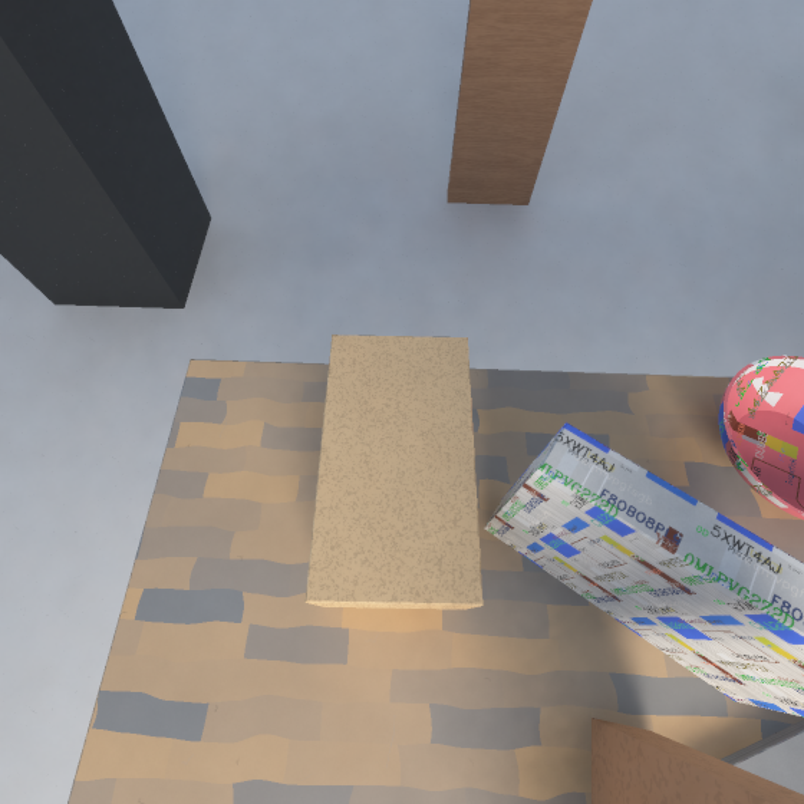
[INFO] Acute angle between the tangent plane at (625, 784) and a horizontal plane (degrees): 90
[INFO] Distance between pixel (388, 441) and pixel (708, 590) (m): 0.156
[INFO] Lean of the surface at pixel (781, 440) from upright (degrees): 90
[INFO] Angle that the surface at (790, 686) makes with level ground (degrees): 90
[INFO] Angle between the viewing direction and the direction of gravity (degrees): 26
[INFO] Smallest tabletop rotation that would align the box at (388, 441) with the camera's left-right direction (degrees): 89
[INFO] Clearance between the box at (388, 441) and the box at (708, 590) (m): 0.014
